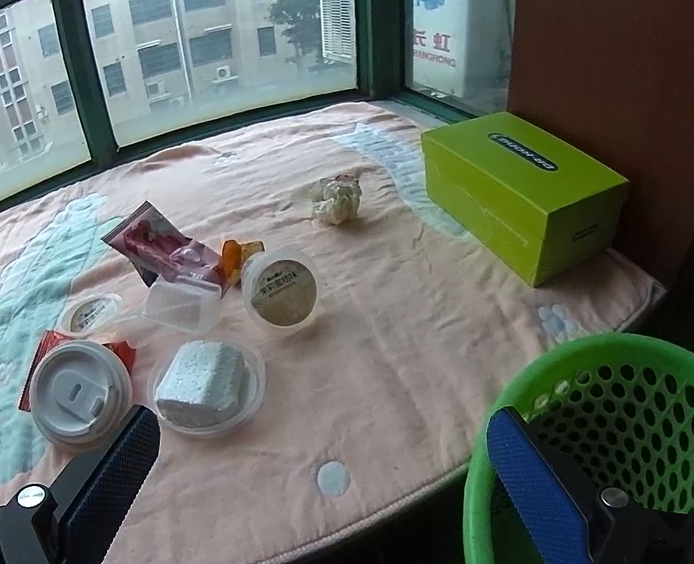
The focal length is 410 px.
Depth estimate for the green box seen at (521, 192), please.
about 34.0 centimeters
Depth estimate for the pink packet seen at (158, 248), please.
about 37.3 centimeters
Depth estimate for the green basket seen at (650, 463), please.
about 27.5 centimeters
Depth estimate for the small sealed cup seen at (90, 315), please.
about 33.3 centimeters
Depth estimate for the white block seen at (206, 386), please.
about 26.6 centimeters
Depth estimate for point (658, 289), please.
about 35.8 centimeters
